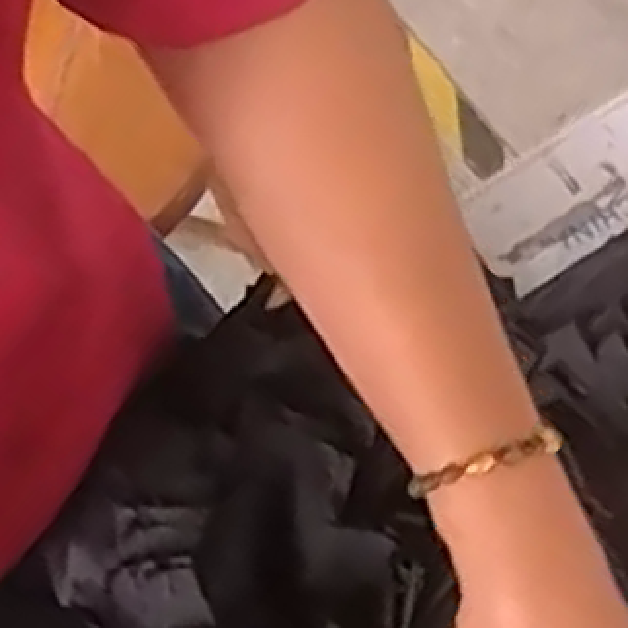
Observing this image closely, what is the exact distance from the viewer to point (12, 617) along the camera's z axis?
63.7 centimetres

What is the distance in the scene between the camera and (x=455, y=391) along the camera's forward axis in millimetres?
398

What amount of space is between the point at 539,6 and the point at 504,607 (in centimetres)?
146.8

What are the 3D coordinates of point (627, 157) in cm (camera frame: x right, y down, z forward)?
(17.6, -8.9, 71.3)

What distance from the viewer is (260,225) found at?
413mm

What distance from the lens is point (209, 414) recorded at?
597 mm

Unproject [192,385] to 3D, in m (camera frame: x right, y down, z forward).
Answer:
(-0.057, 0.033, 0.606)

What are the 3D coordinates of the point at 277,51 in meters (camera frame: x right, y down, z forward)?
(-0.010, -0.078, 0.386)

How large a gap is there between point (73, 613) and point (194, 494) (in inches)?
3.72

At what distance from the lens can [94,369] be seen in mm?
534

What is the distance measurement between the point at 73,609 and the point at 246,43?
1.101ft

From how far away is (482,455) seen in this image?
0.394 metres

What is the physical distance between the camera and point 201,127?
1.357 feet

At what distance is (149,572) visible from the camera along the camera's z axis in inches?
22.82

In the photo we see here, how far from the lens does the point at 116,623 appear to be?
613 millimetres

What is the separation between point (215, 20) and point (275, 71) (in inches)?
0.93
